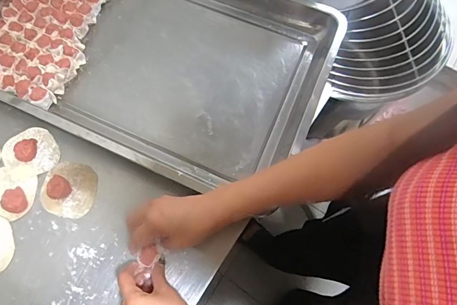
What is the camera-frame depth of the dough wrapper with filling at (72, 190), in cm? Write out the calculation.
Edge pixels: (40, 190), (97, 190)
Actual span across the line of sight ≈ 8.5 cm
Apparent span = 97 - 40 = 57 px
Focal length ≈ 340 px
Depth = focal length · actual span / apparent span = 340 · 8.5 / 57 = 50.7 cm
